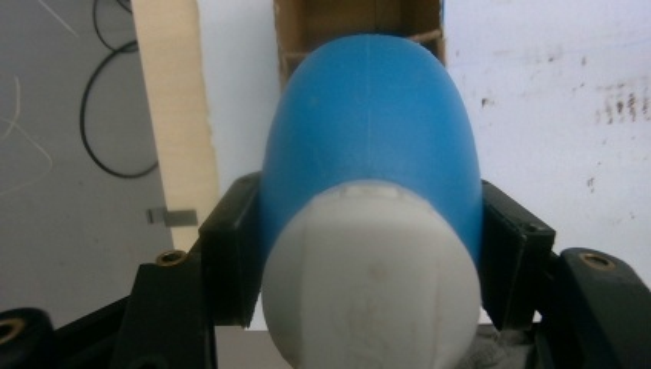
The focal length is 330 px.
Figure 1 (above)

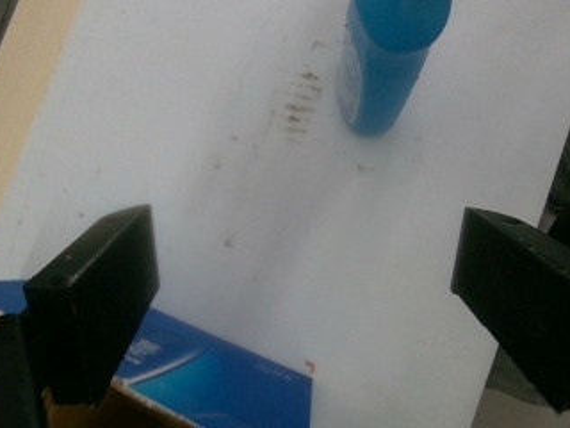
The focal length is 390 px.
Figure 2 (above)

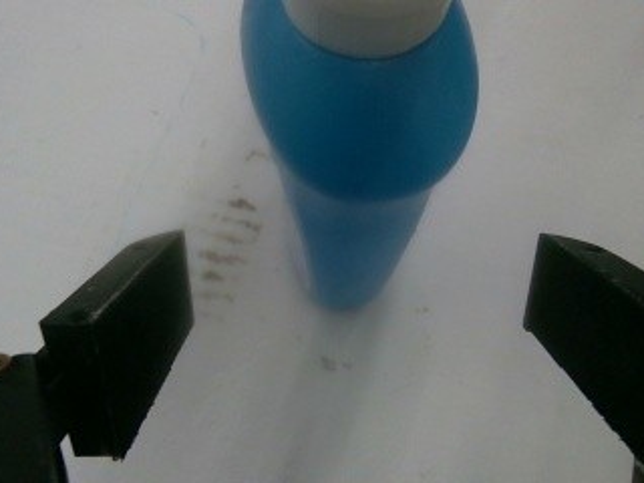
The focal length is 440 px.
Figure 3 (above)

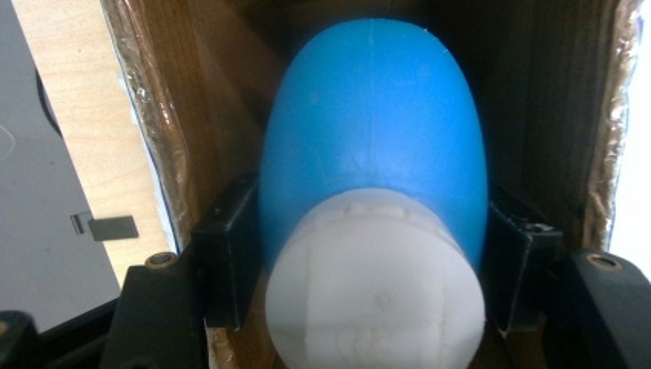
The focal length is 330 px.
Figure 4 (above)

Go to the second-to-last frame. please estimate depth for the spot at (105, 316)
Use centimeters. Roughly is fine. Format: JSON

{"result_cm": 7}

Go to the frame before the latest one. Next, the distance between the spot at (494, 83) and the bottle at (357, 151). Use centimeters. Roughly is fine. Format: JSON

{"result_cm": 23}

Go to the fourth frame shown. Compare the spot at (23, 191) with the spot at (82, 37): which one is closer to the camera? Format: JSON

{"result": "spot at (82, 37)"}

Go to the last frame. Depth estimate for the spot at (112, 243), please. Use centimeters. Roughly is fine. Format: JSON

{"result_cm": 31}

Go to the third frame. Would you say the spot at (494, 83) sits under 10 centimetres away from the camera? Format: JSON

{"result": false}

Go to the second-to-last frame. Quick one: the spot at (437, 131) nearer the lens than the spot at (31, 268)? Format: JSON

{"result": true}

